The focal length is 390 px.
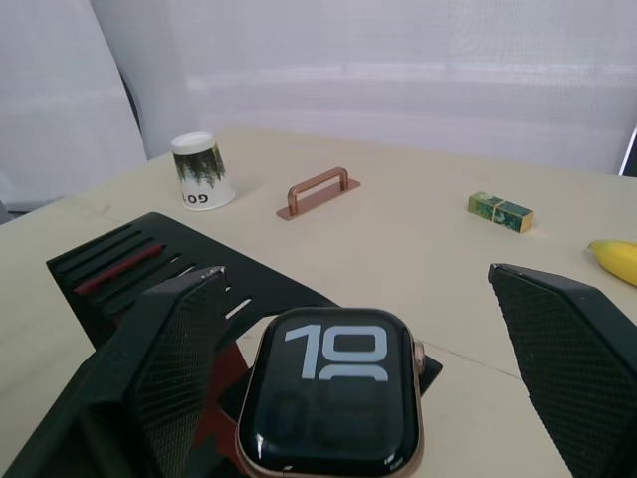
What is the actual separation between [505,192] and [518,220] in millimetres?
99

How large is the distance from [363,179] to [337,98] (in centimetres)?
36.5

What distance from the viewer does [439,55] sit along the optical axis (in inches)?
28.19

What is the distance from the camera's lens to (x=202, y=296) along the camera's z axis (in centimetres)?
8.6

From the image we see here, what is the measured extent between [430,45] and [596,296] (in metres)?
0.755

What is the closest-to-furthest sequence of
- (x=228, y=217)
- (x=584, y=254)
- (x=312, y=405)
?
(x=312, y=405)
(x=584, y=254)
(x=228, y=217)

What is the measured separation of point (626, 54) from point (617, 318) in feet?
2.332

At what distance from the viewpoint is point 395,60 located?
0.763 m

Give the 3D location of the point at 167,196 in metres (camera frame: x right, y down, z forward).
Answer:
(-0.232, -0.061, 0.601)

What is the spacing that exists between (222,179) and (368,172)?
219 millimetres

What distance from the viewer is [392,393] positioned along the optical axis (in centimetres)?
8.5

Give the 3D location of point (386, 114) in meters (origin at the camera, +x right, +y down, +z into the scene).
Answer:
(0.146, -0.259, 0.827)

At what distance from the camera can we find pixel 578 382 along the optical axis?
0.069m

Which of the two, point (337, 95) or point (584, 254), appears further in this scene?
point (337, 95)

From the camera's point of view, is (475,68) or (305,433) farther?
(475,68)

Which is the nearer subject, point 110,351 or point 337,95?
point 110,351

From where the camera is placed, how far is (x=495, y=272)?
9.9cm

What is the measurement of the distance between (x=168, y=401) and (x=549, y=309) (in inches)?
2.94

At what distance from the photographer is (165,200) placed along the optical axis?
58.8 cm

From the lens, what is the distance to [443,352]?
1.001 feet

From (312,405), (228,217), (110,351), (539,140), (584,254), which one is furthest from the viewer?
(539,140)

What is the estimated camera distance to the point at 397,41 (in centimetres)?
74.4

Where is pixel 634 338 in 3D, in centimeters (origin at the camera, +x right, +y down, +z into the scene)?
(5.3, 1.7, 6.4)
